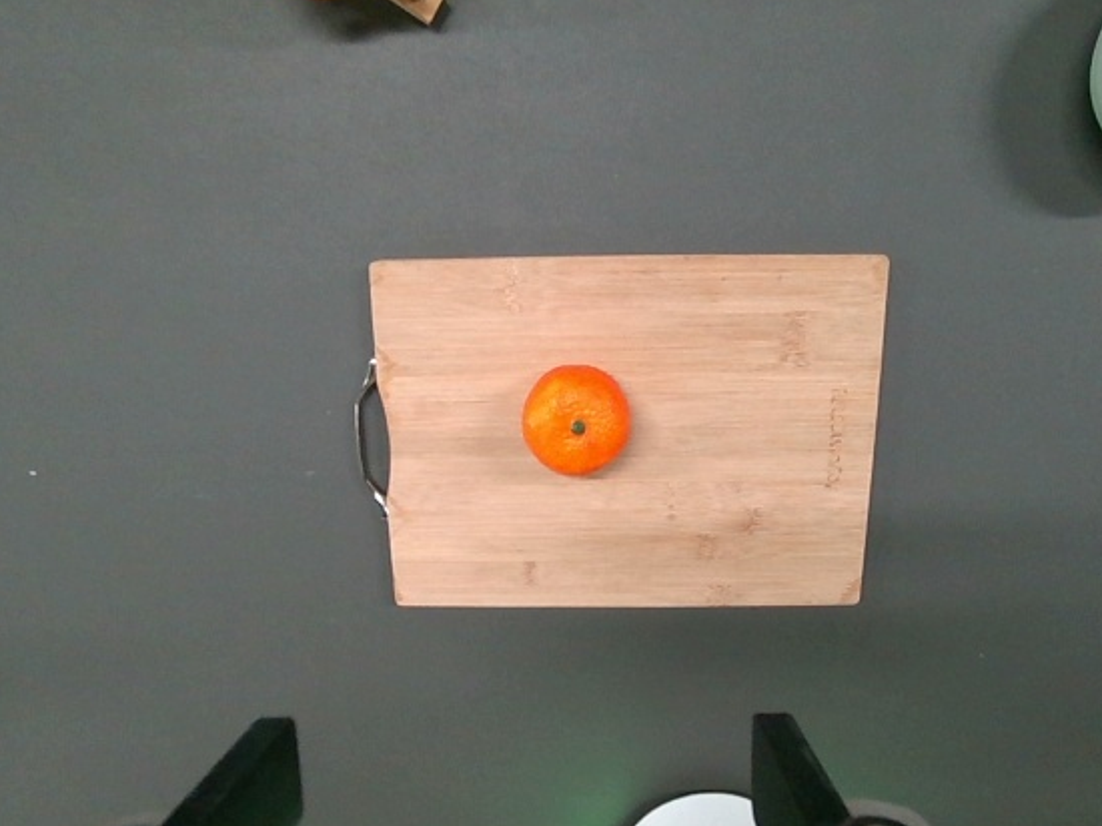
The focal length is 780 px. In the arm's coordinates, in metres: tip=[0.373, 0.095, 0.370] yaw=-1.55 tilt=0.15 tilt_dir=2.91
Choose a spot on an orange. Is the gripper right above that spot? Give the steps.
Orange: at (578, 407)
Where the gripper would land: (578, 454)
Offset right in the image ≈ 0.000 m
Offset up in the image ≈ 0.028 m
Image right, in the arm's axes = (cos(yaw), sin(yaw)) = (cos(-1.55), sin(-1.55)) = (0.021, -1.000)
Image up, in the arm's axes = (-sin(yaw), cos(yaw)) = (1.000, 0.021)
Move = offset right × image right + offset up × image up = 0.000 × (0.021, -1.000) + 0.028 × (1.000, 0.021) = (0.028, 0.001) m
Goal = tip + move = (0.373, 0.095) + (0.028, 0.001) = (0.401, 0.096) m
Distance to move = √(0.028² + 0.001²) = 0.028 m
Lined up (within 0.02 m)? 0.028 ≥ 0.02, so no
